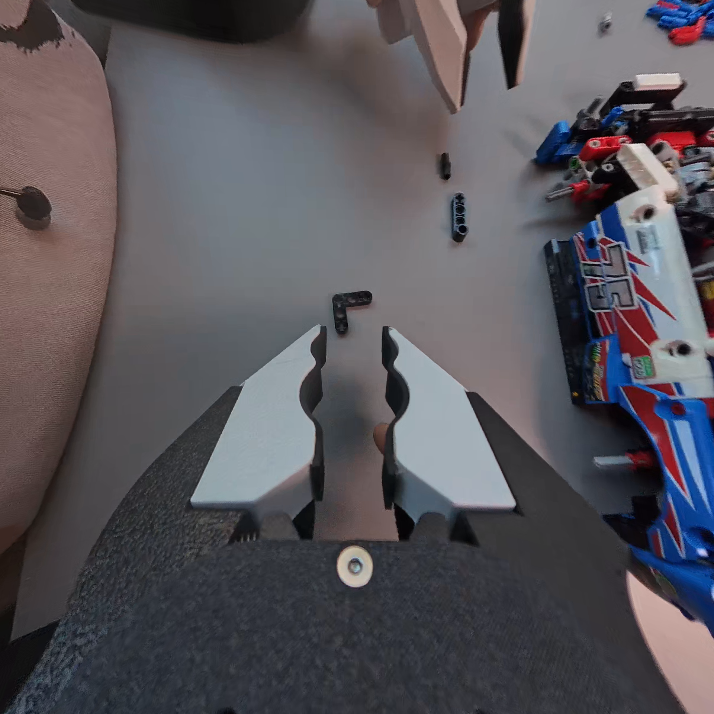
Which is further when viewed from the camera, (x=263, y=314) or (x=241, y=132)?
(x=241, y=132)

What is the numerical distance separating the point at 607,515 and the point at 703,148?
0.663ft

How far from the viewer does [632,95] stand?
17.6cm

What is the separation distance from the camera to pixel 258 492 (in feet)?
0.211

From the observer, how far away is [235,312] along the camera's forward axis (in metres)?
0.176

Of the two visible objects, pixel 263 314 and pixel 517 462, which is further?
pixel 263 314

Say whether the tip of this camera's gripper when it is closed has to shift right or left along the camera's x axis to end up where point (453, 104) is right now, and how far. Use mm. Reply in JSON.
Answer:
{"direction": "right", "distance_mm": 51}

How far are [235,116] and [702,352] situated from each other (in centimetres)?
28.5

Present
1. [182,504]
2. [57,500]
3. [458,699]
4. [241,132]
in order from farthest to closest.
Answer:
1. [241,132]
2. [57,500]
3. [182,504]
4. [458,699]

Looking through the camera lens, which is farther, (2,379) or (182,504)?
(2,379)

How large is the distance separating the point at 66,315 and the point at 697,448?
0.292m

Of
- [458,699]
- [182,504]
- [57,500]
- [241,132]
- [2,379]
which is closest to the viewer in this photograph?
[458,699]

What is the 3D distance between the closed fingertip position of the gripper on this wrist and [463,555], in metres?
0.114

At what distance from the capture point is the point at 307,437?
77 mm

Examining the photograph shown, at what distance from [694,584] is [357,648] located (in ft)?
0.486

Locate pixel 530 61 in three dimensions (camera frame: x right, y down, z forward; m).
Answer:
(0.121, -0.206, 0.209)

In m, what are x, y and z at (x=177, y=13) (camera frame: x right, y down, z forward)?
(-0.124, -0.236, 0.206)

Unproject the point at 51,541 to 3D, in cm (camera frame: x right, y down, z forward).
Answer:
(-15.6, 9.4, 15.2)

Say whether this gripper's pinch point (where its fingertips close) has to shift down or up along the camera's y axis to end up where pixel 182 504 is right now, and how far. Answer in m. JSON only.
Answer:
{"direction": "down", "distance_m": 0.045}

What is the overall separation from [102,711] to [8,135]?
0.771 ft

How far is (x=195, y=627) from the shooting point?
0.043 metres

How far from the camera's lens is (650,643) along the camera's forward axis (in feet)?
0.466

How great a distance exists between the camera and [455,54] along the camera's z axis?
0.467ft

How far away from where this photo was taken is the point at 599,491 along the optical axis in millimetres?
155

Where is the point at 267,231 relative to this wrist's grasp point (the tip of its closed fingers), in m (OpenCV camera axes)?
(-0.056, -0.064, 0.033)

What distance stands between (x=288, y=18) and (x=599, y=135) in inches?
8.86

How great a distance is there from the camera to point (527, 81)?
0.674 ft
